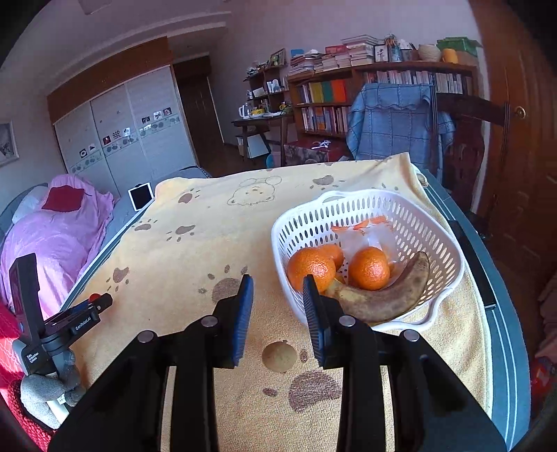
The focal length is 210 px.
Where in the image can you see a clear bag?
[365, 236]

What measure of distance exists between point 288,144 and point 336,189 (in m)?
1.415

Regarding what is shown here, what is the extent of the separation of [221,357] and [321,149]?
1454mm

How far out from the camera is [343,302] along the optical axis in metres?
0.159

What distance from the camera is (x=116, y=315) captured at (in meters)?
0.242

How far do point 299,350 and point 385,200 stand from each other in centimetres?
19.9

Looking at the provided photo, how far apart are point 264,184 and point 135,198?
1274 mm

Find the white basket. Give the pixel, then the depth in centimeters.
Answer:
[400,211], 22.8 centimeters

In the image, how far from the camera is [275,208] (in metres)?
0.382

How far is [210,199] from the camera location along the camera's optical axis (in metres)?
0.464

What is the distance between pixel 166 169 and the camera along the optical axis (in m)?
3.267

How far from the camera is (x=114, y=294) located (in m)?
0.279

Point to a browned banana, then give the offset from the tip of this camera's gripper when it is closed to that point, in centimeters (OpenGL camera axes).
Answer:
(386,297), offset (8.8, -1.9, -2.1)

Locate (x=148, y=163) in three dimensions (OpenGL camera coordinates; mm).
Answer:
(-2170, 1104, -3078)

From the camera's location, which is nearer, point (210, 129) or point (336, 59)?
point (336, 59)

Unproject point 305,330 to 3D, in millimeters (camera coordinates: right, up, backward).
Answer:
(29, -103, -197)

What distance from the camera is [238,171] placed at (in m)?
2.988

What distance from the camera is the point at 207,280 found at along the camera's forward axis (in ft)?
0.914

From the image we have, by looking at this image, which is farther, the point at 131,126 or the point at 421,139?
the point at 131,126

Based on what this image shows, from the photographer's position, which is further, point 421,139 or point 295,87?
point 295,87
